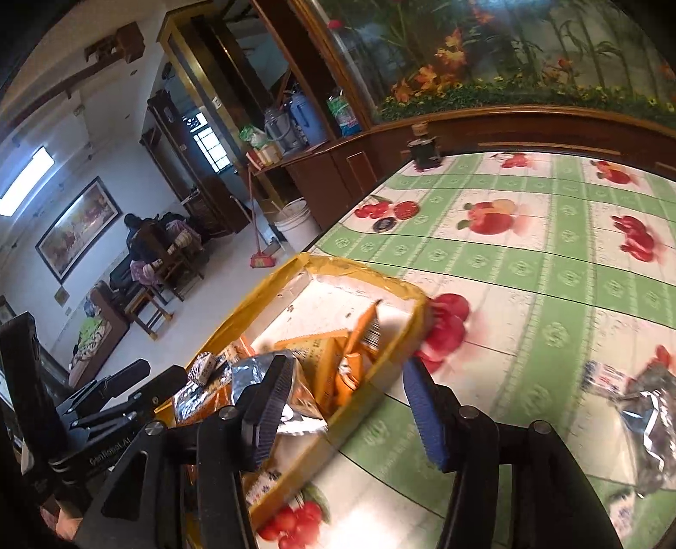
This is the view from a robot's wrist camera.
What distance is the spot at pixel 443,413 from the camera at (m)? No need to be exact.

0.07 metres.

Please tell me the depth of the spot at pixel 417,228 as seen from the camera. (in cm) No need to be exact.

34 centimetres.

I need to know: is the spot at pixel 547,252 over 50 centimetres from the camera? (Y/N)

N.

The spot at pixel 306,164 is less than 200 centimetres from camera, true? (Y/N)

Y.

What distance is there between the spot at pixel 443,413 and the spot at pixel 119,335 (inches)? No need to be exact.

181 inches.

